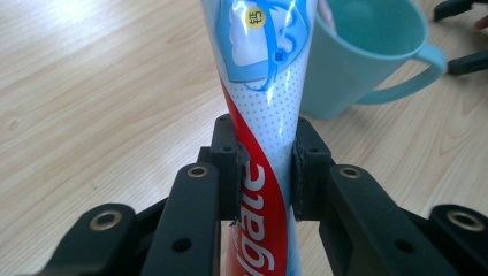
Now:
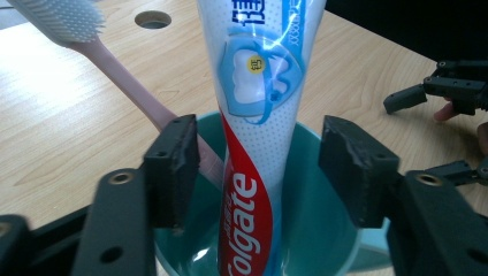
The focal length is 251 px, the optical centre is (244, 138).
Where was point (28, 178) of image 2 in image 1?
[173, 39]
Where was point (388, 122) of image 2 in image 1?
[433, 28]
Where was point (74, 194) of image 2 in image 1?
[206, 53]
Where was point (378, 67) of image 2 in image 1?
out of view
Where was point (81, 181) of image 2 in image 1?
[208, 44]
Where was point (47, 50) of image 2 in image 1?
out of view
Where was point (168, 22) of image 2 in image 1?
out of view
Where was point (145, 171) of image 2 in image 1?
on the gripper
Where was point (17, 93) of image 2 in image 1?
out of view
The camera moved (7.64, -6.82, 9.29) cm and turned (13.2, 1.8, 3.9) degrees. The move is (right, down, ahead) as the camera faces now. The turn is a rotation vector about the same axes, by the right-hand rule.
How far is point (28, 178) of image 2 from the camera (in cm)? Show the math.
Same point in image 1: (173, 39)
Lens distortion: small
Without the rotation = (173, 39) rotated by (-13.2, -1.8, -3.9) degrees = (164, 106)
Parallax in x = 164 - 28 = 136 px
Pixels from centre = 164 - 244 = -80 px
Depth = (focal length × move right - pixels from centre × move ahead) / parallax = (251 × 7.64 - (-80) × 9.29) / 136 = (1917.64 - (-743.2)) / 136 = 2660.84 / 136 = 19.6 cm
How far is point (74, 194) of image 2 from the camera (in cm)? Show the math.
Same point in image 1: (206, 53)
Lens distortion: small
Without the rotation = (206, 53) rotated by (-13.2, -1.8, -3.9) degrees = (196, 116)
Parallax in x = 196 - 74 = 122 px
Pixels from centre = 196 - 244 = -48 px
Depth = (focal length × move right - pixels from centre × move ahead) / parallax = (251 × 7.64 - (-48) × 9.29) / 122 = (1917.64 - (-445.92)) / 122 = 2363.56 / 122 = 19.4 cm
